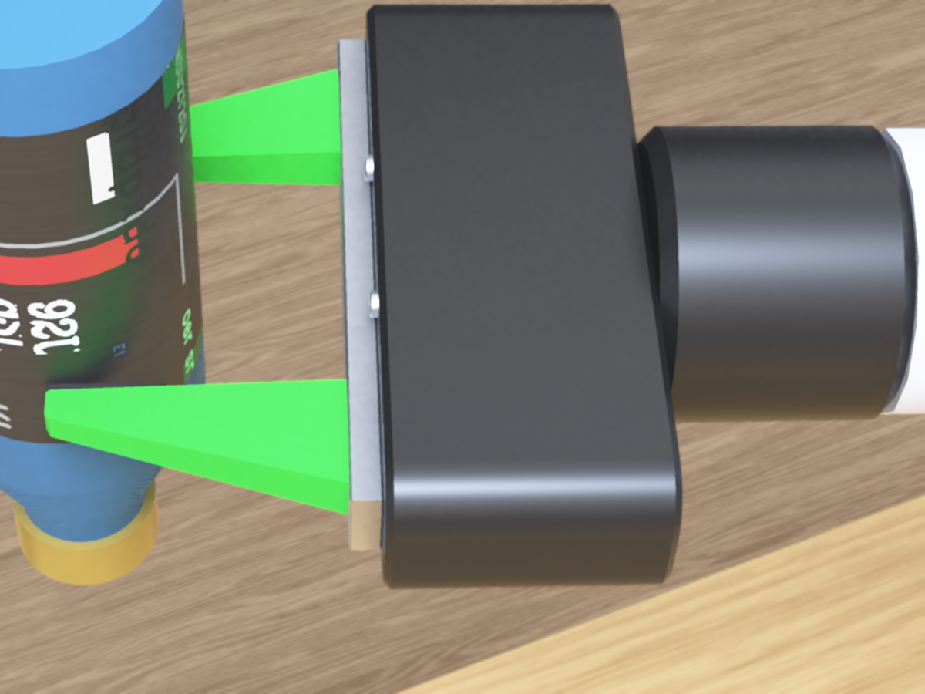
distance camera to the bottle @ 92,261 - 403mm
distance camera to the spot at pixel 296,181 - 468mm
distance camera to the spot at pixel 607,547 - 407mm
